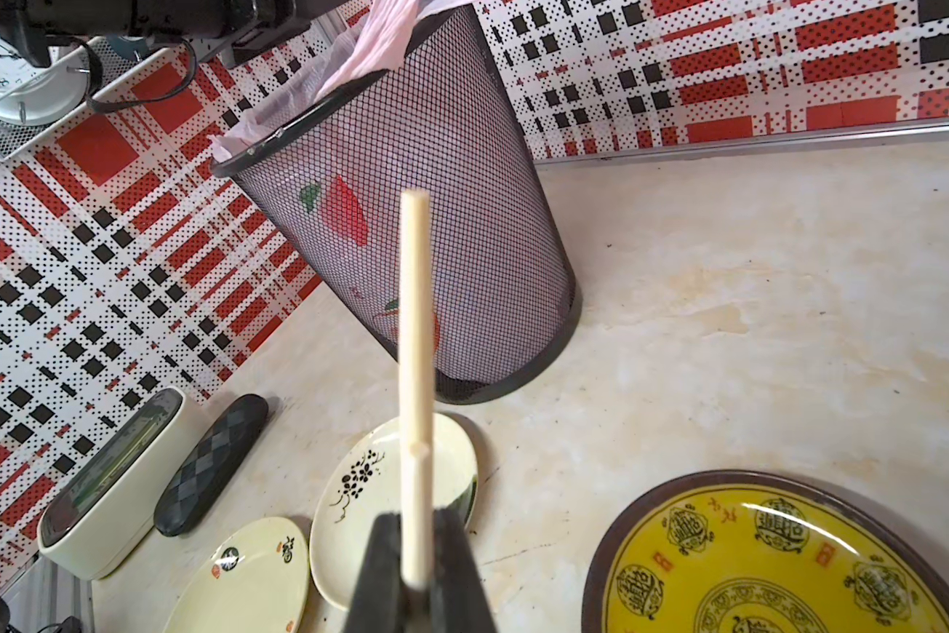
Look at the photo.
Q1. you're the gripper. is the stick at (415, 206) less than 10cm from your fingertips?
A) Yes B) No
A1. A) Yes

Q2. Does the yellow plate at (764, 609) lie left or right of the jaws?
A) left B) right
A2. B) right

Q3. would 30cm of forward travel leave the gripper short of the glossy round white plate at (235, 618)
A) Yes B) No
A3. B) No

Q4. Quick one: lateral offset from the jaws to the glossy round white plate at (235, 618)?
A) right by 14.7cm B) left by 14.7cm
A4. B) left by 14.7cm

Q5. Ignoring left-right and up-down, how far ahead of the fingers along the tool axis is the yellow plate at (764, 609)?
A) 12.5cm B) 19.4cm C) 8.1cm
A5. C) 8.1cm

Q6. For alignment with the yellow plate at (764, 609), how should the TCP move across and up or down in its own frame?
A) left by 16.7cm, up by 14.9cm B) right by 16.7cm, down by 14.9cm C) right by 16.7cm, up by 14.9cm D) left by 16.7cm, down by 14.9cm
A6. B) right by 16.7cm, down by 14.9cm

